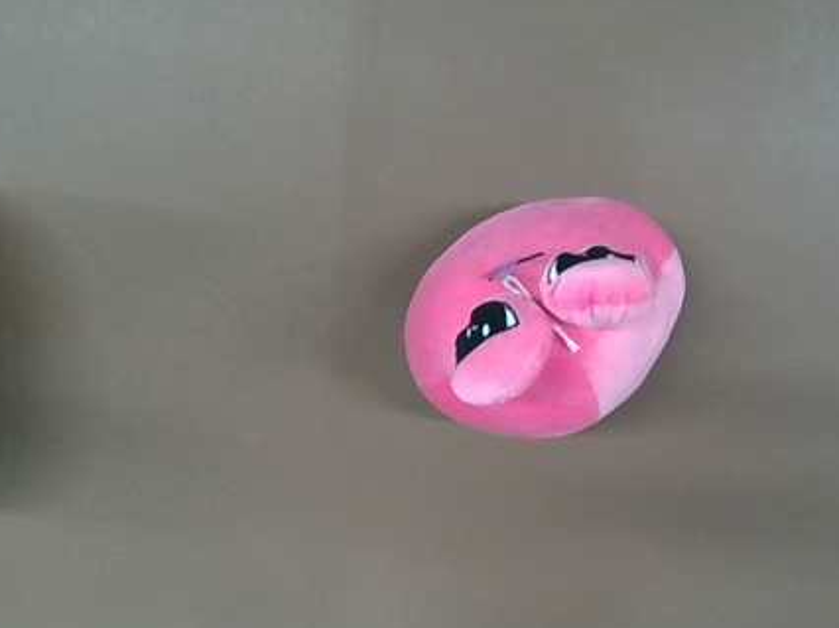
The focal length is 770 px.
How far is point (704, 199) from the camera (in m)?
0.54
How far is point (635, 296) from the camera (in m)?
0.37
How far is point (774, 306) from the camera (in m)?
0.57
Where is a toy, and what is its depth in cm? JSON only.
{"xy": [540, 321], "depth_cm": 38.5}
